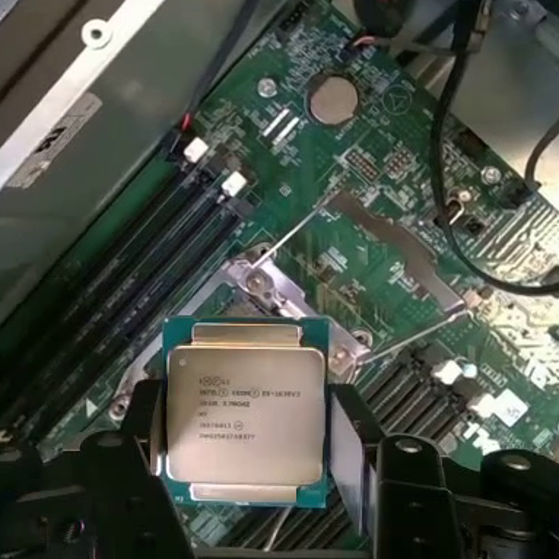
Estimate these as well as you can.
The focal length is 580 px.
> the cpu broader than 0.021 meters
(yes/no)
Yes
